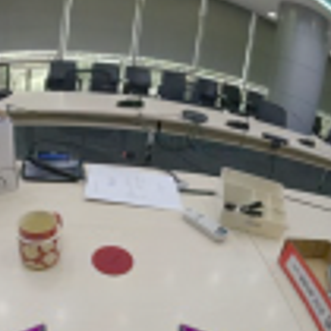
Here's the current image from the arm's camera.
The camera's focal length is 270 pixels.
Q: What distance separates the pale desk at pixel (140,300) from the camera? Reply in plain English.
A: It's roughly 47.0 cm from the lens.
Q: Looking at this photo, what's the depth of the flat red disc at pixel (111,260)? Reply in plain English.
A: Approximately 55.9 cm.
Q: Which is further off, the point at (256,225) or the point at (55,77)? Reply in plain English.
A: The point at (55,77) lies farther out.
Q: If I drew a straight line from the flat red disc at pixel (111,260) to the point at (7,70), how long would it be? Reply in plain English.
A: Around 472.3 cm, point to point.
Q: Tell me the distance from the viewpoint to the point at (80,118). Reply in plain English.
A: 190.0 cm, roughly.
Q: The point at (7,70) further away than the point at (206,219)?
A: Yes.
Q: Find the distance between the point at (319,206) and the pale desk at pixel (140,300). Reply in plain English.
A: I get 105.2 cm.
